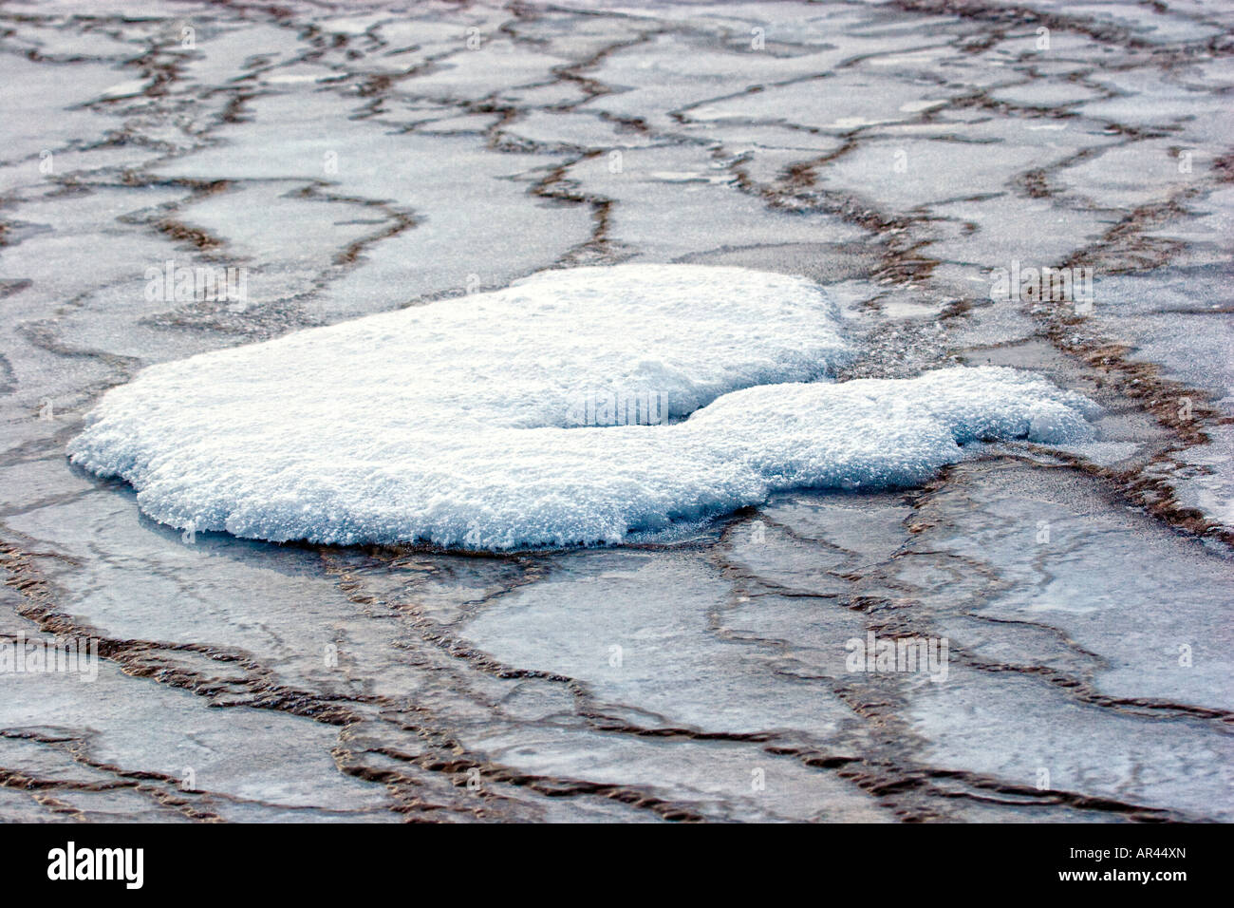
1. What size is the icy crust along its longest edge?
0.98 m
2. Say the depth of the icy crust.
1.90 m
